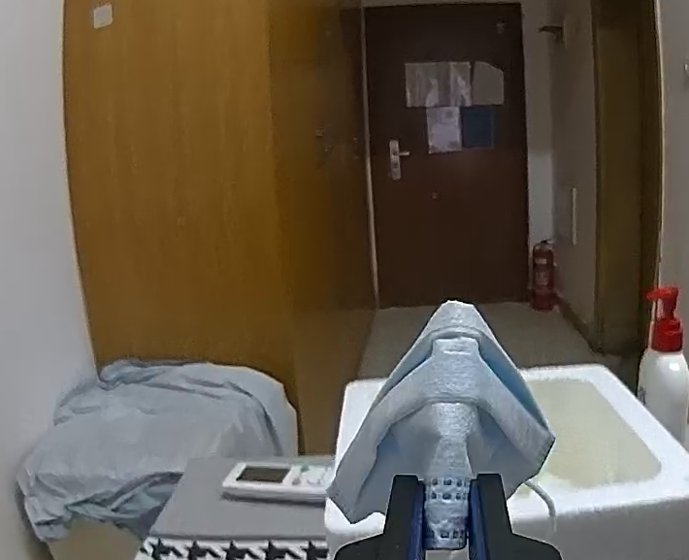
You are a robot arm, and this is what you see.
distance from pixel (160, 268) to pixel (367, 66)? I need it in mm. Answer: 2716 mm
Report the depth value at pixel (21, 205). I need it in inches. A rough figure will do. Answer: 51 in
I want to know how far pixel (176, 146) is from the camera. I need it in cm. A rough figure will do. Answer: 145 cm
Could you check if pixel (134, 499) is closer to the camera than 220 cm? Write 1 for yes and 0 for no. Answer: 1
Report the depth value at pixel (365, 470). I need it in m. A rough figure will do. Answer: 0.12 m
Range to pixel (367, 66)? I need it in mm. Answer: 3786 mm
